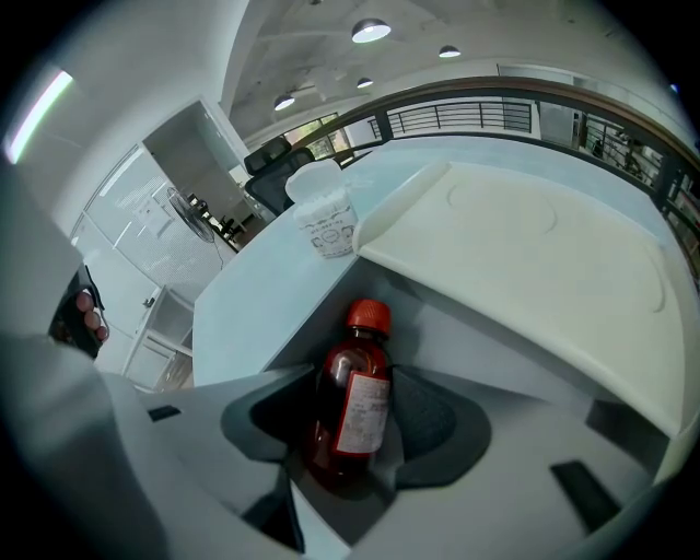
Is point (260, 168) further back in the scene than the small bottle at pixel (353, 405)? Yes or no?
Yes.
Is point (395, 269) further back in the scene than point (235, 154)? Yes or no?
No.
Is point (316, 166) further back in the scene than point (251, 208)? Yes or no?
No.
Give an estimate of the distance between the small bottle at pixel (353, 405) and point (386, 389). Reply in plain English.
Measured in 3D, the distance from the small bottle at pixel (353, 405) to point (386, 389) is 2.1 cm.
